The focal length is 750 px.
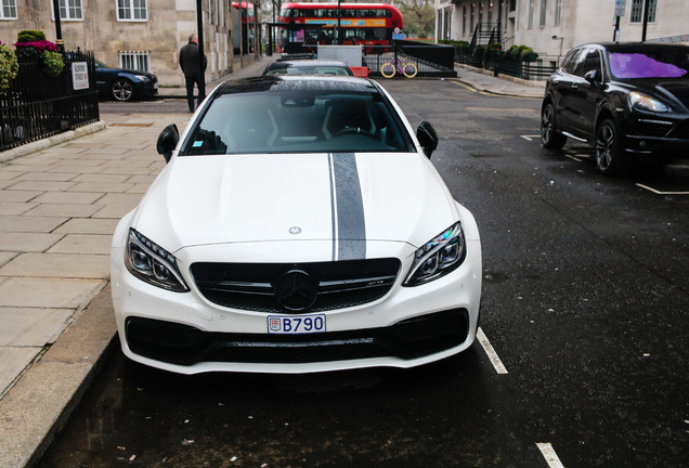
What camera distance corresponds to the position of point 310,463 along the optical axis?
3277mm

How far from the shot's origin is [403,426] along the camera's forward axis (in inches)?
141

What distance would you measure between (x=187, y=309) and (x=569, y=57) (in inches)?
424

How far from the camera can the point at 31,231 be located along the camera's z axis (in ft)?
22.6

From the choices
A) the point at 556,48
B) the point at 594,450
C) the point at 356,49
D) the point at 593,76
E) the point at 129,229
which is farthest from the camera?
the point at 556,48

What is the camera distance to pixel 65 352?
4.20m

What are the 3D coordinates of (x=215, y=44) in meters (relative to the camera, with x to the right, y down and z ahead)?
(-5.47, -7.99, 31.50)

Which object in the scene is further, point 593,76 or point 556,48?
point 556,48

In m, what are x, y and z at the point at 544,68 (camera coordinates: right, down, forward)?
(8.59, -7.10, 32.03)

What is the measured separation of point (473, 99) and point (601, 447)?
2225 cm

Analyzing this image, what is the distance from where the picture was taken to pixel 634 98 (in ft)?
32.6

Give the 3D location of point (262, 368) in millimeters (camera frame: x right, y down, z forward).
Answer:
(-401, 661, 3650)

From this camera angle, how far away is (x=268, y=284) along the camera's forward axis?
360 centimetres

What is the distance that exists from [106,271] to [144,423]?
92.5 inches

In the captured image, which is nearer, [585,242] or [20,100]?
[585,242]

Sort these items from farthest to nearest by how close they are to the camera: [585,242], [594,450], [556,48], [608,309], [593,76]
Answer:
1. [556,48]
2. [593,76]
3. [585,242]
4. [608,309]
5. [594,450]

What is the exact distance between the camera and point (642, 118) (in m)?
9.77

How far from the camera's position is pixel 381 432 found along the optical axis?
3527 mm

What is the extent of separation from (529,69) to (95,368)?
101 feet

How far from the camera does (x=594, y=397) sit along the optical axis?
388cm

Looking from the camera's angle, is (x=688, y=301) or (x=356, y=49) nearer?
(x=688, y=301)

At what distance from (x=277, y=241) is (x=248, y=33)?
54554 mm

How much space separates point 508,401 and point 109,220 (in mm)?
4874
